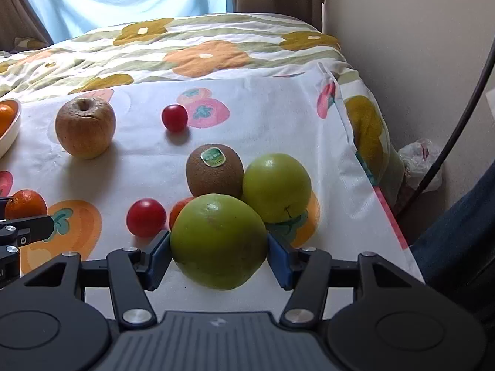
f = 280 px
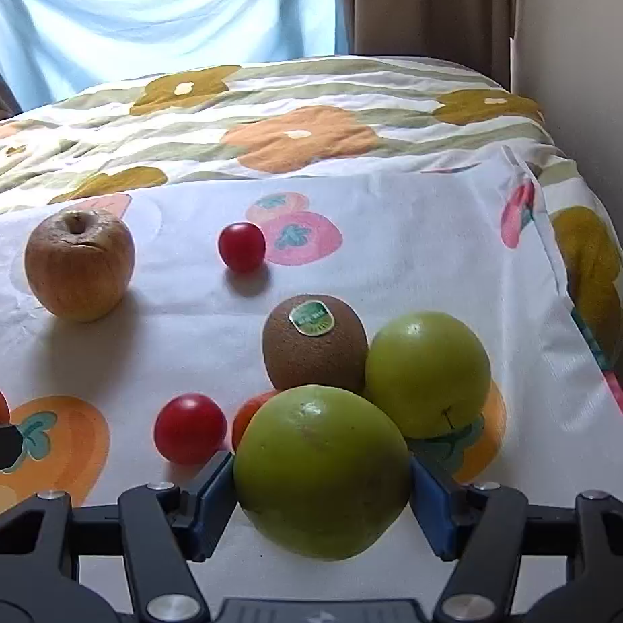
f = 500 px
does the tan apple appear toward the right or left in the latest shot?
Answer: Left
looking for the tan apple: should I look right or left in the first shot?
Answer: Left
